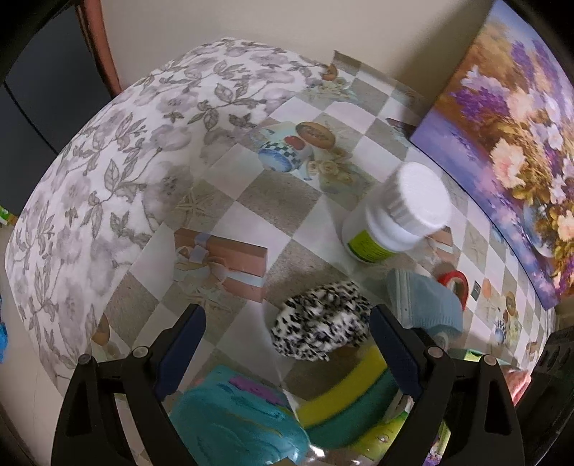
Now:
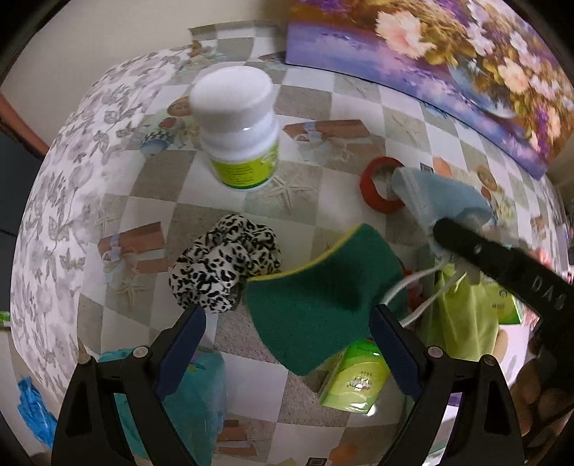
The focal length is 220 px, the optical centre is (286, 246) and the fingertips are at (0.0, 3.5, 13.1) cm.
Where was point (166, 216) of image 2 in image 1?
[275, 246]
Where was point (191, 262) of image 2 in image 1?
[311, 316]
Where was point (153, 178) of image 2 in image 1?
[269, 196]
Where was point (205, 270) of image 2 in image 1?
[328, 332]
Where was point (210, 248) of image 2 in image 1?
[327, 308]
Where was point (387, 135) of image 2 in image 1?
[462, 249]
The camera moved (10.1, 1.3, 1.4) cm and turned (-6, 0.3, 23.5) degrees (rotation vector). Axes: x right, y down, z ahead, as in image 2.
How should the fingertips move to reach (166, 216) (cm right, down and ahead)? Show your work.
In image 1: (275, 246)
Lens distortion: too large to triangulate
Depth ≈ 18.8 cm
Right of the camera ≈ -11.5 cm
Down from the camera ≈ -2.9 cm
From the fingertips = (right, down, depth) - fingertips = (-11.5, -2.9, 18.8) - (0.0, 3.5, 13.1) = (-11.5, -6.4, 5.7) cm
Between the fingers? no
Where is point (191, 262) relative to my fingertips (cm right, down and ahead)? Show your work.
In image 1: (311, 316)
Lens distortion: small
Corrected for the turn = (311, 316) rotated by (6, -0.3, -23.5) degrees = (330, 277)
Shift in x = 330 - 191 = 139 px
Pixels from centre = 330 - 286 = 44 px
Depth = (focal length * move right - pixels from centre * move ahead) / shift = (220 * 10.1 - 44 * 1.4) / 139 = (2222 - 61.6) / 139 = 2160.4 / 139 = 15.5 cm
Right of the camera ≈ -7.2 cm
Down from the camera ≈ 1.2 cm
From the fingertips = (right, down, depth) - fingertips = (-7.2, 1.2, 15.5) - (0.0, 3.5, 13.1) = (-7.2, -2.3, 2.4) cm
Between the fingers? no
